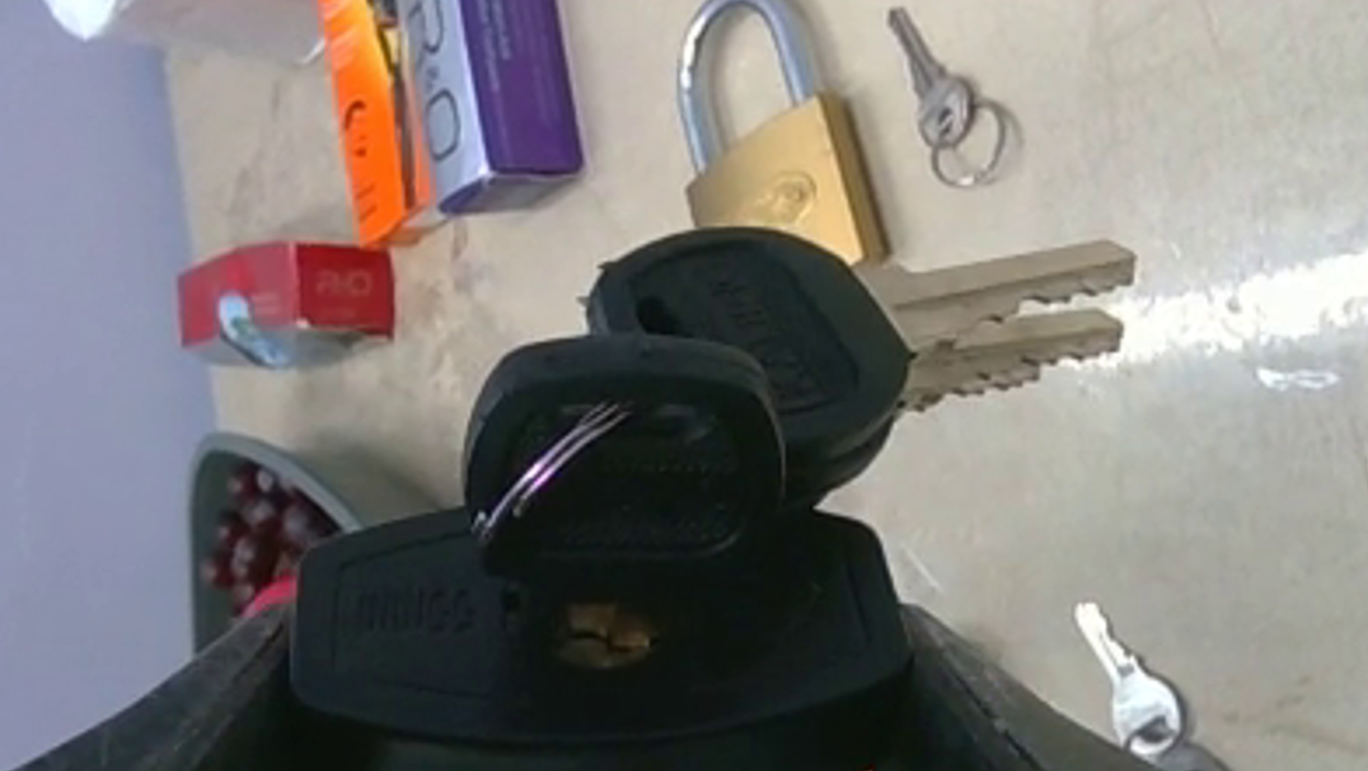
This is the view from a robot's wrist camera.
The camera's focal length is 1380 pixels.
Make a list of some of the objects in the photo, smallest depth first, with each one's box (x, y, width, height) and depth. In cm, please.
small silver key: [1075, 604, 112, 157]; 33.3 cm
small silver key: [886, 7, 126, 181]; 36.1 cm
gray bowl: [188, 433, 245, 219]; 59.9 cm
red box: [178, 241, 216, 129]; 64.2 cm
dark red fruit: [230, 534, 46, 56]; 68.8 cm

